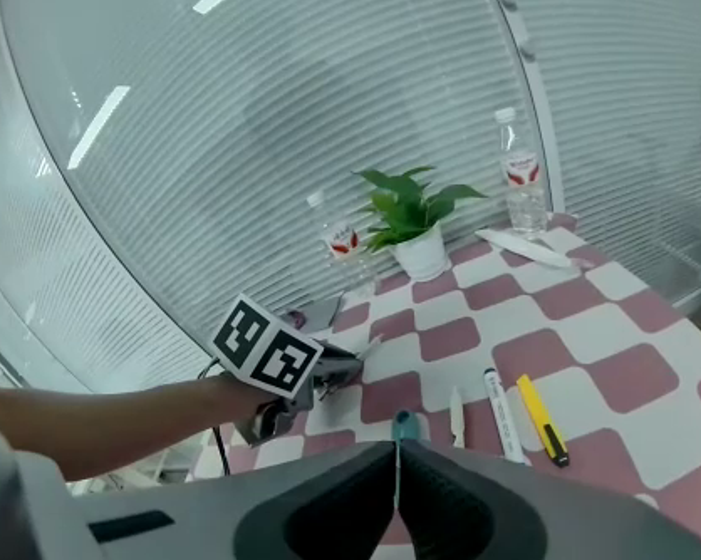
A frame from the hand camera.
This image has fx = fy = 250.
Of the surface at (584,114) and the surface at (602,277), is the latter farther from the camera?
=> nope
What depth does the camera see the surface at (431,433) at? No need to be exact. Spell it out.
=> twenty-three centimetres
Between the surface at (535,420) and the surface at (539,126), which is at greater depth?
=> the surface at (539,126)
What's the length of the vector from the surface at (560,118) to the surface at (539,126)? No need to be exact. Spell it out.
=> seven centimetres
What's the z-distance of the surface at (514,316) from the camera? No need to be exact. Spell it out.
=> twenty-nine centimetres
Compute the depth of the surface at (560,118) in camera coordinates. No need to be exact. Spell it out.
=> thirty-nine centimetres
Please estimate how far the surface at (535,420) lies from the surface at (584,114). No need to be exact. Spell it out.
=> sixty-four centimetres
